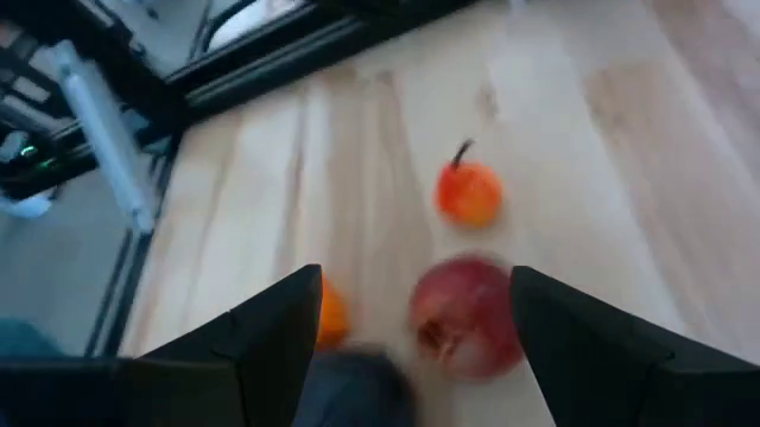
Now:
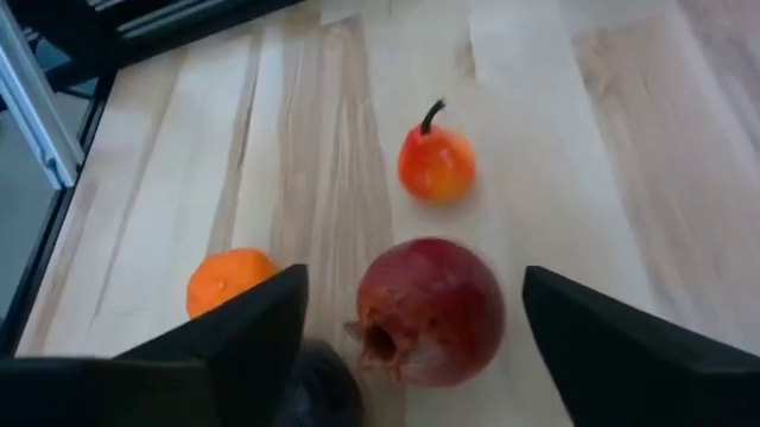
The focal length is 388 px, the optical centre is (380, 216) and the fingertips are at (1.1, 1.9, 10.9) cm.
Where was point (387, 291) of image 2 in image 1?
[433, 300]
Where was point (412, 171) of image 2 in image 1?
[447, 200]
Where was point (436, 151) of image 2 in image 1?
[467, 182]
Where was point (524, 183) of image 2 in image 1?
[546, 204]
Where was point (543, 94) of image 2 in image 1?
[557, 129]
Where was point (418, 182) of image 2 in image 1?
[453, 208]
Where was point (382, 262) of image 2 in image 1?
[427, 278]
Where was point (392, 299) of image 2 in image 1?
[437, 306]
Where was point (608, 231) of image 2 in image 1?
[623, 243]
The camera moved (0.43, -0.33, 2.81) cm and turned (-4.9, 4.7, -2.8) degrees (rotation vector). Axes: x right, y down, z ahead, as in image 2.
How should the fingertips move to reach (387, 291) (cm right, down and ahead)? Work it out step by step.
In image 1: (433, 300)
Lens distortion: small
With the camera's turn undone = (433, 300) rotated by (4.9, -4.7, 2.8) degrees = (397, 267)
Parallax in y = 267 - 291 = -24 px
Pixels from centre = 267 - 216 = 51 px
Depth = (focal length * move down - pixels from centre * move ahead) / parallax = (388 * (-0.33) - 51 * 2.81) / (-24) = (-128.04 - 143.31) / (-24) = -271.35 / (-24) = 11.3 cm
Right of the camera = (x - centre x) * depth / focal length = (387 - 380) * 11.3 / 388 = 0.2 cm
Down from the camera = (y - centre y) * depth / focal length = (291 - 216) * 11.3 / 388 = 2.2 cm
From the fingertips = (right, down, depth) - fingertips = (0.2, 2.2, 11.3) - (1.1, 1.9, 10.9) = (-0.9, 0.3, 0.4) cm
Between the fingers? yes
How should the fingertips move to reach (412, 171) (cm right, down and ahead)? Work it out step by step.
In image 1: (447, 200)
Lens distortion: small
With the camera's turn undone = (447, 200) rotated by (4.9, -4.7, 2.8) degrees = (416, 169)
Parallax in x = 416 - 412 = 4 px, too small to triangulate
Depth ≈ 14.9 cm
Right of the camera = (x - centre x) * depth / focal length = (412 - 380) * 14.9 / 388 = 1.2 cm
Down from the camera = (y - centre y) * depth / focal length = (171 - 216) * 14.9 / 388 = -1.7 cm
From the fingertips = (right, down, depth) - fingertips = (1.2, -1.7, 14.9) - (1.1, 1.9, 10.9) = (0.1, -3.6, 4.0) cm
Between the fingers? no
